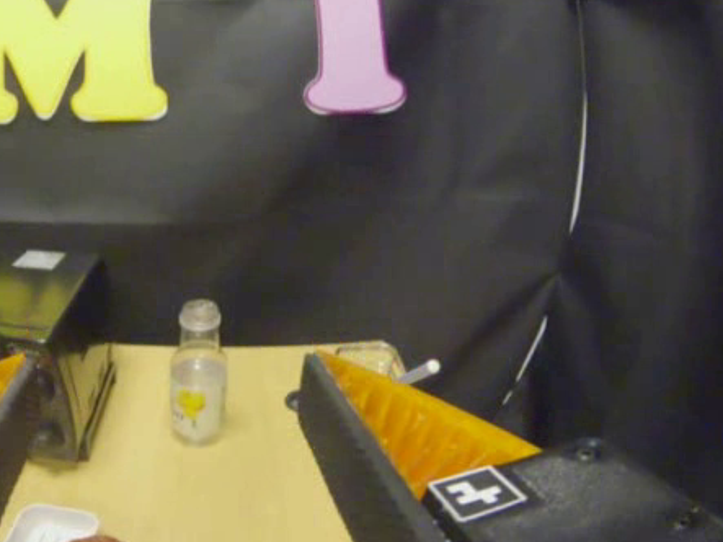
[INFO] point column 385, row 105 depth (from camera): 0.780 m
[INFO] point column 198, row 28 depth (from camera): 0.662 m
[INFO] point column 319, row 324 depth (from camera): 0.897 m
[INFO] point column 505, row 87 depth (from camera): 0.813 m
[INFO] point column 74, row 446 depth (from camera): 0.455 m
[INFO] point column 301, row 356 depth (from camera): 0.813 m
